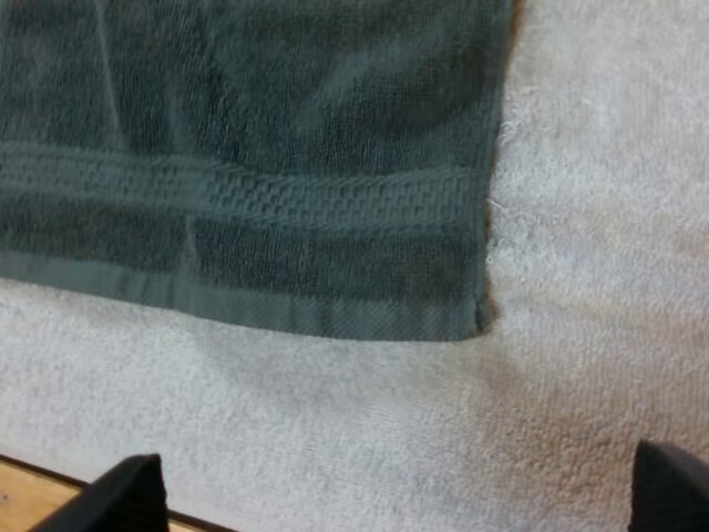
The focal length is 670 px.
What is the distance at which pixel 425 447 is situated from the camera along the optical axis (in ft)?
0.918

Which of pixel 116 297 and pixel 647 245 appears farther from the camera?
pixel 116 297

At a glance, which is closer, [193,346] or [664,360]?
[664,360]

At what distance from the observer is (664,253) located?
0.833 feet

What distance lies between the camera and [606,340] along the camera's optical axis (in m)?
0.260

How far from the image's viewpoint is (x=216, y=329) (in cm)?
31.4

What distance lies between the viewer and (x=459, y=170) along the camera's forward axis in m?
0.276

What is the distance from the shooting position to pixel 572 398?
0.862ft

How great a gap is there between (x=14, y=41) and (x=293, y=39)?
155 mm

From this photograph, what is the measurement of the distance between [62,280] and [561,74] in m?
0.253

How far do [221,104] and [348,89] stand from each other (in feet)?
0.202

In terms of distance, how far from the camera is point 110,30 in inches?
12.83

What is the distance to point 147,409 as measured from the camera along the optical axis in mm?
323

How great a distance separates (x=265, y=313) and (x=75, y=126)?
0.136m

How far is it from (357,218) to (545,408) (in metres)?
0.108

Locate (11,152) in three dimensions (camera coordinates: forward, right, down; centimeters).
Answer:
(34.3, -17.7, -6.2)

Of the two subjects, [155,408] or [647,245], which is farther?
[155,408]

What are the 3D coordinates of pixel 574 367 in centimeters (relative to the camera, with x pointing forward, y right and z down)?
(26.3, 8.2, 3.6)

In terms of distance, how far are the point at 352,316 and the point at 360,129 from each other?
80 millimetres

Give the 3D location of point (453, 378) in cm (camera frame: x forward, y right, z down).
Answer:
(27.8, 3.7, 4.2)

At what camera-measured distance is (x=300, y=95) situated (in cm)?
29.8
